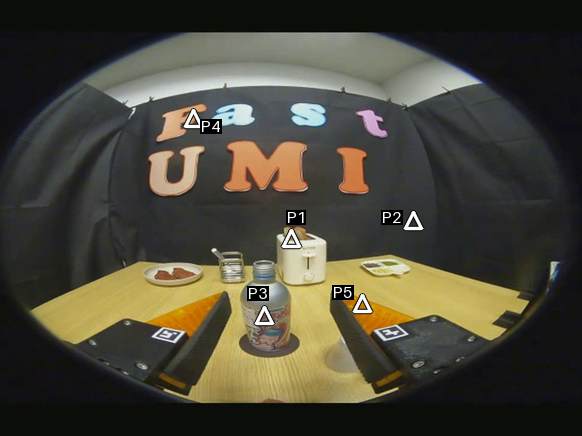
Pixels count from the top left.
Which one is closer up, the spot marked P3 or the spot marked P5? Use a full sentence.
Looking at the spot marked P3 and the spot marked P5, the camera sits closer to the spot marked P5.
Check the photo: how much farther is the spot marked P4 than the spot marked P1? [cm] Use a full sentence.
The extra depth of the spot marked P4 over the spot marked P1 is 20.9 cm.
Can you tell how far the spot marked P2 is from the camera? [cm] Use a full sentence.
The picture puts the spot marked P2 at a depth of 95.5 cm.
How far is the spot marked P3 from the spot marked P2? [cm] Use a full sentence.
A straight line from the spot marked P3 to the spot marked P2 would be 102.1 cm long.
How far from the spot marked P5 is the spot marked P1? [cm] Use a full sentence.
The distance from the spot marked P1 to the spot marked P5 is 52.3 cm.
